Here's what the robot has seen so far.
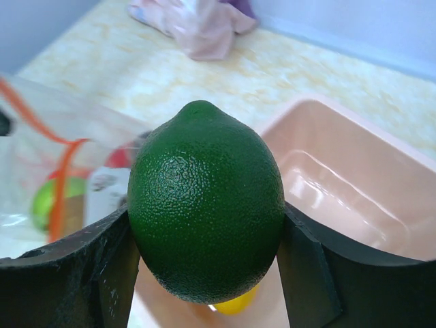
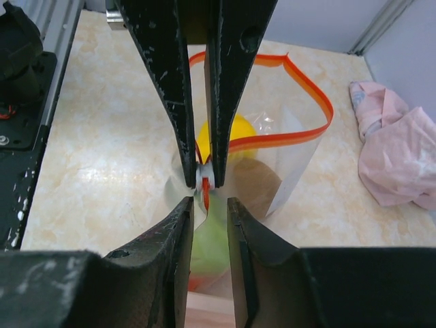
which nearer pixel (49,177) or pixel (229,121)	pixel (229,121)
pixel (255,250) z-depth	7.6 centimeters
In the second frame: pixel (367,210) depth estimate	48.9 centimeters
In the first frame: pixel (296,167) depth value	41.8 centimeters
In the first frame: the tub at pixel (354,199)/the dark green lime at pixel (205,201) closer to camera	the dark green lime
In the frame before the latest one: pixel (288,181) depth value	41.1 centimeters
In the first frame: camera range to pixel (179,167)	9.3 centimeters
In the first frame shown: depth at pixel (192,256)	9.3 centimeters
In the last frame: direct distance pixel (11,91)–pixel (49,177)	13.3 centimeters
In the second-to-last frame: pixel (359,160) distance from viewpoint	32.2 centimeters
